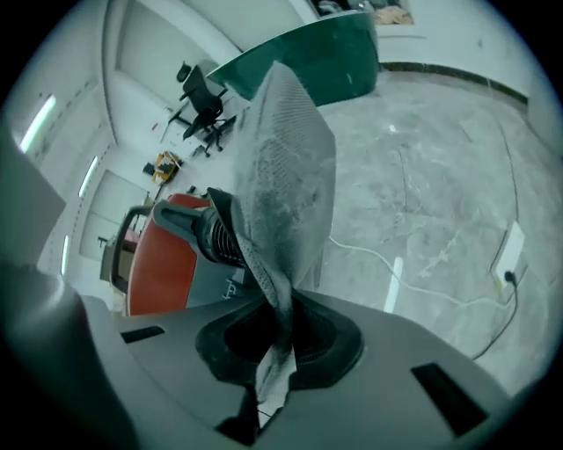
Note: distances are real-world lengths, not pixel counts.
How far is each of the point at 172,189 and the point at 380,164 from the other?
3407mm

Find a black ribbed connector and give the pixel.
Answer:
(215,234)

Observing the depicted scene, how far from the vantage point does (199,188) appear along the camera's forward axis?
4.361 feet

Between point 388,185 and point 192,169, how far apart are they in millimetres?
2583

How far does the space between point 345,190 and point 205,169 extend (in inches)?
65.47

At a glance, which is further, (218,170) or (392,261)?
(218,170)

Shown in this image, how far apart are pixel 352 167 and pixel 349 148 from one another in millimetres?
122

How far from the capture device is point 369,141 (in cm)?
47.7

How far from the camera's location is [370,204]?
1.331 feet

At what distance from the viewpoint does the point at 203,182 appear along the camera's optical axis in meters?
1.314

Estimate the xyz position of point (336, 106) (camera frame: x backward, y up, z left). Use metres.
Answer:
(-0.669, 0.783, -0.364)

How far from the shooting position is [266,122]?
0.265 ft

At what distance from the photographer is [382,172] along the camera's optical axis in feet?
1.355

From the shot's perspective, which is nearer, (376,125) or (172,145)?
(376,125)

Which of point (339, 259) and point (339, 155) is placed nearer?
point (339, 259)

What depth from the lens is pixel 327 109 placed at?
69.9 cm

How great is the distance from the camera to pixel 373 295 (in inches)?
12.43

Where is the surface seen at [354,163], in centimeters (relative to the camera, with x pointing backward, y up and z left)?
(-48.5, 25.9, -30.7)
